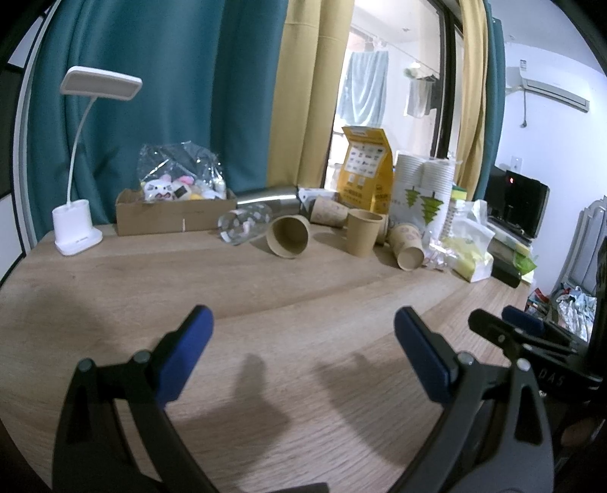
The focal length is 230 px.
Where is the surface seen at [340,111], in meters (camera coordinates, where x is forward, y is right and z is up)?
(1.546, 0.291, 1.027)

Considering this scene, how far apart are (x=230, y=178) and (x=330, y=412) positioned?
1.648 ft

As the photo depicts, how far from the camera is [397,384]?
7.26 inches

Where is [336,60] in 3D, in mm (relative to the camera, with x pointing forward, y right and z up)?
(442, 85, 466)

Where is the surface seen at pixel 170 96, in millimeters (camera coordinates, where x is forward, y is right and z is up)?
(369, -287, 326)

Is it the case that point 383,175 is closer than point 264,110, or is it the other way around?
point 264,110

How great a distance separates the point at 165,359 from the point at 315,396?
14.9 cm

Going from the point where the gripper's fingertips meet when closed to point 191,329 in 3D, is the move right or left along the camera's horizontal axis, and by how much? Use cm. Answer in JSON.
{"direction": "left", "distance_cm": 4.7}

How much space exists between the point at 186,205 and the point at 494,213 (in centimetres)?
204.1

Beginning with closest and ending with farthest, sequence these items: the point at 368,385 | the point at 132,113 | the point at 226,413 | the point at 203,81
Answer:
the point at 226,413
the point at 368,385
the point at 132,113
the point at 203,81

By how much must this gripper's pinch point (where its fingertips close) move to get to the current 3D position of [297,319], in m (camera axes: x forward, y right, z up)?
(0.132, -0.006, -0.050)

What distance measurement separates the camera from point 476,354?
0.21 meters

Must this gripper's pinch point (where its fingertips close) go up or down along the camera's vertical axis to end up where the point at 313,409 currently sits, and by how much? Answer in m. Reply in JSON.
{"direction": "down", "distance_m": 0.099}

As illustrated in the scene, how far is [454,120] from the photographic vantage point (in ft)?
3.24

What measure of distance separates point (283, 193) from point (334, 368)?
418 mm

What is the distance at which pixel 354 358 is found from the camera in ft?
0.71

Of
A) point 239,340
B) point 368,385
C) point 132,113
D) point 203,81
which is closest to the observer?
point 368,385

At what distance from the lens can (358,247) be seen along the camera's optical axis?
1.408 feet

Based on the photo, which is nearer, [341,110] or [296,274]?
[296,274]

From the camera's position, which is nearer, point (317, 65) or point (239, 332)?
point (239, 332)

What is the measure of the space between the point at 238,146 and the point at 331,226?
0.971 ft

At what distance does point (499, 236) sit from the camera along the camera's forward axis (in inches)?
17.61

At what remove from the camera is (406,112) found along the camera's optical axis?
59.92 inches

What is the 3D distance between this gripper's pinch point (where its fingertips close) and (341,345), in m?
0.13

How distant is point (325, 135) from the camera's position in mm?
555

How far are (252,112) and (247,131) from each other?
0.04 meters

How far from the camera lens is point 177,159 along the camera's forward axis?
1.391 ft
